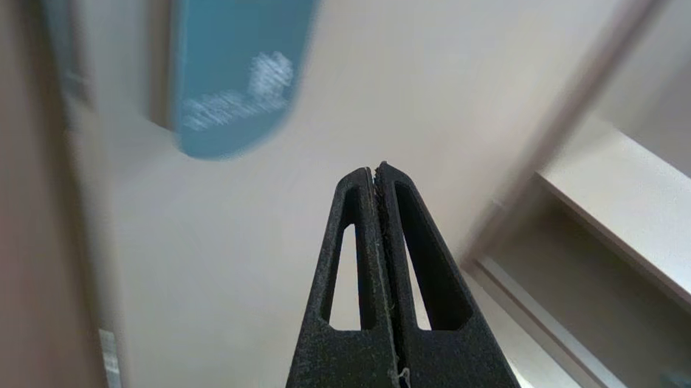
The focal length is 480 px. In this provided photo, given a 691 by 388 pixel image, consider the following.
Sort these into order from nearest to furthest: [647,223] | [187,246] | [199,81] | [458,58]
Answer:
[199,81], [187,246], [458,58], [647,223]

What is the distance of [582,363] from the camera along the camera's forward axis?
1.197 m

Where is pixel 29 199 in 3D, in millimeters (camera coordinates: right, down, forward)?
(-270, 5, 403)

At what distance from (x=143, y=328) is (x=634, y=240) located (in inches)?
40.32

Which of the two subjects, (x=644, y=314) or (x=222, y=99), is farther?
(x=644, y=314)

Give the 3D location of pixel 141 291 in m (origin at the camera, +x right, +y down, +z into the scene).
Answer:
(-0.193, 0.093, 0.449)

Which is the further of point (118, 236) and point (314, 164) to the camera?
point (314, 164)

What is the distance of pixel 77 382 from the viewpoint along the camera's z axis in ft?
2.017

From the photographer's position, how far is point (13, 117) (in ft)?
1.146

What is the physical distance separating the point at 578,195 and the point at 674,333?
1.743ft

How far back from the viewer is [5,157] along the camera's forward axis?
373 mm

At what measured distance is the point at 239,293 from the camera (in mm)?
569

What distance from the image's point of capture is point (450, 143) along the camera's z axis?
2.310ft

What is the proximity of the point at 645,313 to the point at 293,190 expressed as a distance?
126.5 centimetres

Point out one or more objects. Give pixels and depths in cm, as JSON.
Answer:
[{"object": "sign", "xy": [237, 66], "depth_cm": 27.5}]

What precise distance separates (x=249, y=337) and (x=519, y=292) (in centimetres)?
90.4

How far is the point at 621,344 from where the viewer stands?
1258mm

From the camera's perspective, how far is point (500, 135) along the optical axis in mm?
820
